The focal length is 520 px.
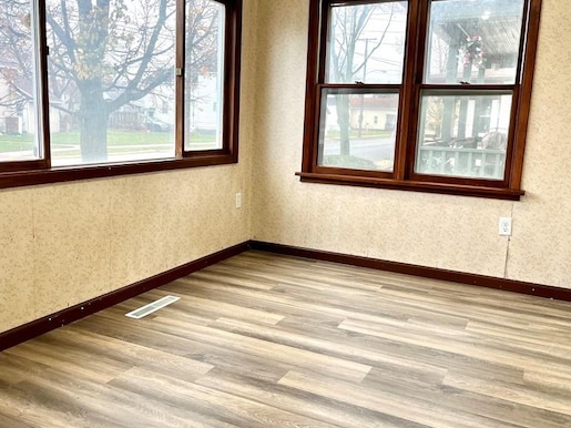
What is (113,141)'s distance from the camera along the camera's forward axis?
2.96 m

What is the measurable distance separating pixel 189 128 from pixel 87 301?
4.53 feet

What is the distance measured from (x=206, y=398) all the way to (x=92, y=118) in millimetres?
1633

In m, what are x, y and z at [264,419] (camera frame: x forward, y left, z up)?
(1.94, 0.08, -0.76)

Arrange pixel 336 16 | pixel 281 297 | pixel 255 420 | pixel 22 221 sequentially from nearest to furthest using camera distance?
pixel 255 420 < pixel 22 221 < pixel 281 297 < pixel 336 16

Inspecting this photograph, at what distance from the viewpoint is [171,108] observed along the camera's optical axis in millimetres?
3392

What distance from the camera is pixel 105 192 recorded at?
9.34ft

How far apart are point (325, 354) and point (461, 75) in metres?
2.23

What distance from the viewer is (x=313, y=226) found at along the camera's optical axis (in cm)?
420

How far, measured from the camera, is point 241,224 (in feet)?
14.1

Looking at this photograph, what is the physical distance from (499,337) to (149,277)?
2.09 metres

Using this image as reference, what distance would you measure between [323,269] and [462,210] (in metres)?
1.09

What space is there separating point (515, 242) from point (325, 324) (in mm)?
1569

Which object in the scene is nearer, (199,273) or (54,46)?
(54,46)

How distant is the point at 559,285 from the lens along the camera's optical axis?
350 cm

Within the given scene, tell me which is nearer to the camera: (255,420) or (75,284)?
(255,420)

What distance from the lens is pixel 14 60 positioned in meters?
2.32

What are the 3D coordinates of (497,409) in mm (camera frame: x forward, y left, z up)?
(2092, -840, -776)

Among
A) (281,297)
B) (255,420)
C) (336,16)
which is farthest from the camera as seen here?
(336,16)

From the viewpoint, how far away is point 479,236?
367cm

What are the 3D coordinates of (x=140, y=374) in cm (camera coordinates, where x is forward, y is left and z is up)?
(223, 62, -69)

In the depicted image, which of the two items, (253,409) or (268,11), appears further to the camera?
(268,11)

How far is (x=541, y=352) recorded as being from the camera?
265 centimetres
